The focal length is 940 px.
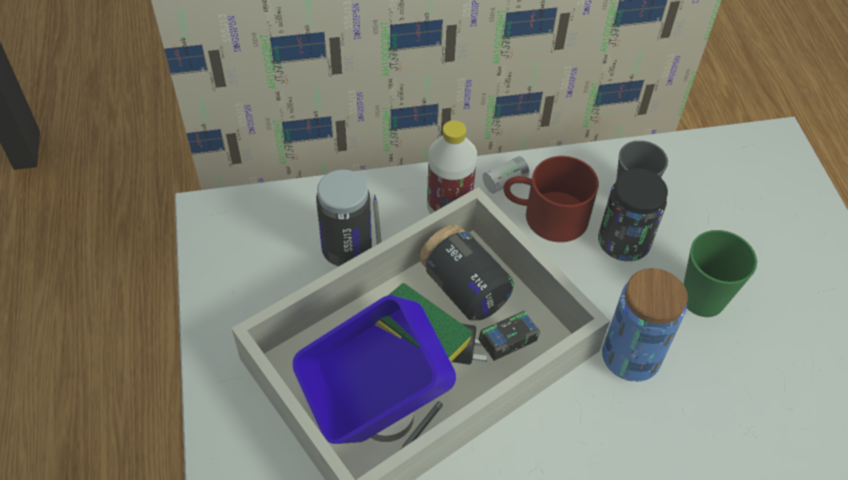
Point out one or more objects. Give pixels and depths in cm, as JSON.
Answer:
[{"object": "jar", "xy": [343, 216], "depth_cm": 118.8}]

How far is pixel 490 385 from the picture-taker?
117.7cm

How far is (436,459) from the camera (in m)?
1.104

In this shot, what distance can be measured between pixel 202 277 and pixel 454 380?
0.397 meters

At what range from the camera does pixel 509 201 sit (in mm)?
1357

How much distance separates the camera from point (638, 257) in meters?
1.288

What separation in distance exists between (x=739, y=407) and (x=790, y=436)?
0.220 feet

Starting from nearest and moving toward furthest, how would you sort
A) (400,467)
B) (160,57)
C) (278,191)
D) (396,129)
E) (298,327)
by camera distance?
(400,467), (298,327), (278,191), (396,129), (160,57)

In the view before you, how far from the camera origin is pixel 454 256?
120.1 cm

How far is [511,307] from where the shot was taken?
124.6 cm

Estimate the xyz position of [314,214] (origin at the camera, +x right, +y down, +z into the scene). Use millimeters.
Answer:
(-155, -36, 1335)

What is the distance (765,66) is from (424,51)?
1263 millimetres

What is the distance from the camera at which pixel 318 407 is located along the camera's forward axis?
1.089m

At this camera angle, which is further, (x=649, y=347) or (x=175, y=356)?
(x=175, y=356)

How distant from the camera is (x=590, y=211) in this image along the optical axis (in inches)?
50.76

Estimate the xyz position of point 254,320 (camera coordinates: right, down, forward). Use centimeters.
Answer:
(-20.5, 9.8, 114.2)

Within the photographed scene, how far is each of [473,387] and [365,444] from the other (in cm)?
15.3

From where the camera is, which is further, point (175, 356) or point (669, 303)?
point (175, 356)
